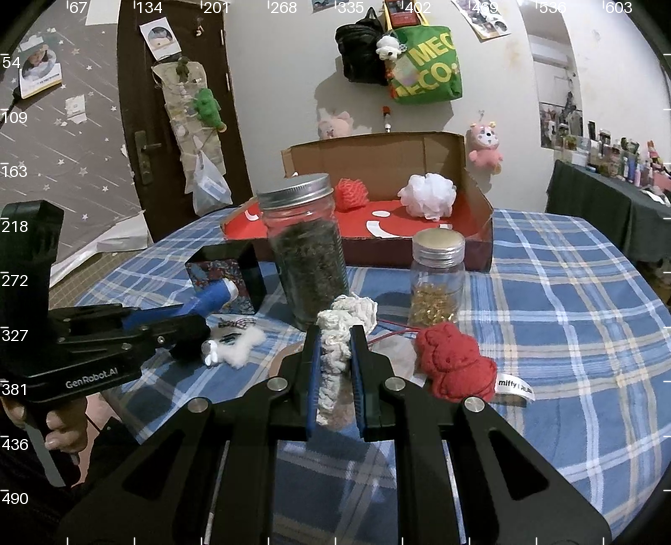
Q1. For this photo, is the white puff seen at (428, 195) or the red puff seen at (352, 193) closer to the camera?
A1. the white puff

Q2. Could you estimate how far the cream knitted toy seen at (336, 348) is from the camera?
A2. about 0.106 metres

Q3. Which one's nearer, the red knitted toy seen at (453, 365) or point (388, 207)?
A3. the red knitted toy seen at (453, 365)

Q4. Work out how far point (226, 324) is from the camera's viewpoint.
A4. about 0.225 metres

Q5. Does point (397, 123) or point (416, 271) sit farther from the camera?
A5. point (397, 123)

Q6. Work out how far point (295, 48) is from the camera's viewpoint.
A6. about 1.042 metres

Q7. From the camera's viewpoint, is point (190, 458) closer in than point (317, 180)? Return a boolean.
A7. true

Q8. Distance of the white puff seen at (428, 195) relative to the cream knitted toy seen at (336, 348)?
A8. about 0.341 metres

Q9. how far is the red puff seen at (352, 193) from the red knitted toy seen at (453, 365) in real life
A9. about 0.374 metres

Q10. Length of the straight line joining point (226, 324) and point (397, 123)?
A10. about 1.260 metres

